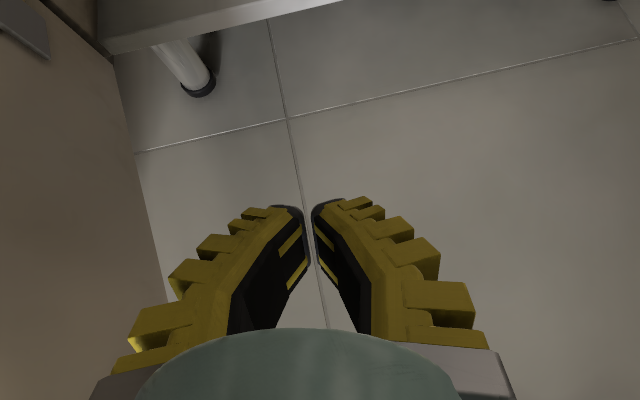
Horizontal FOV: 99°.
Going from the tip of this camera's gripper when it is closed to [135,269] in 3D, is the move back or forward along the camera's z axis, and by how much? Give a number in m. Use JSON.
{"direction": "forward", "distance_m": 0.061}

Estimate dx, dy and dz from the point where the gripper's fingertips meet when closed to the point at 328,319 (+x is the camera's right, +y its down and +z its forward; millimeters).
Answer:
(13, 108, 173)

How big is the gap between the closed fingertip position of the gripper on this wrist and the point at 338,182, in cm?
21.2

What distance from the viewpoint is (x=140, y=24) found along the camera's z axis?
0.237 m

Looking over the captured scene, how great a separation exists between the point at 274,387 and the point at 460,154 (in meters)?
0.341

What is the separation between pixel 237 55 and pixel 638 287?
1.743 feet

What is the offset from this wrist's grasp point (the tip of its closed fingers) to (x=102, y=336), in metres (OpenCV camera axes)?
(-0.106, 0.050, 0.021)

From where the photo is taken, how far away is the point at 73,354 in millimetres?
121

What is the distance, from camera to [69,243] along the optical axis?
0.140 metres

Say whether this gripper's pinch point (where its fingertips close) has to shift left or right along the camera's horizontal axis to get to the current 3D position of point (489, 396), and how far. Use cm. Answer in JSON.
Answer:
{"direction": "right", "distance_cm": 3.3}

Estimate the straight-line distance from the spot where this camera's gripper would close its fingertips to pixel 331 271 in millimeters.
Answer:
15

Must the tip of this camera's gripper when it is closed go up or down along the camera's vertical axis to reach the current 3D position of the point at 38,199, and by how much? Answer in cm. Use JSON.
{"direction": "up", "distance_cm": 1.9}

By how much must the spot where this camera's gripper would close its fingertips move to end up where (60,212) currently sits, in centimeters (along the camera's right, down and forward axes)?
(-13.2, -1.3, 2.6)

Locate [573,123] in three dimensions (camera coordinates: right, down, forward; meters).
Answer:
(0.296, -0.089, 0.318)

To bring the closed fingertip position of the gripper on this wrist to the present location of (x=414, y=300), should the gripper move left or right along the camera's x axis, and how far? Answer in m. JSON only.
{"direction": "right", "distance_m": 0.027}

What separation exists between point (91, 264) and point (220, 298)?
12.2cm

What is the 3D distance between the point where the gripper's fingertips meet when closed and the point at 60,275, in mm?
121

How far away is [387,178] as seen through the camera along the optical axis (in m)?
0.320

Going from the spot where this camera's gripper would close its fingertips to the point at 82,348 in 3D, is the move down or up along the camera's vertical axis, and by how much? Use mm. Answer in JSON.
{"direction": "down", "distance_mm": 50}

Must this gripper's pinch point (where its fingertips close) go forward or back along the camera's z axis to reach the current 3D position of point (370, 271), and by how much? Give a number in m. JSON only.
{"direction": "back", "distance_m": 0.039}
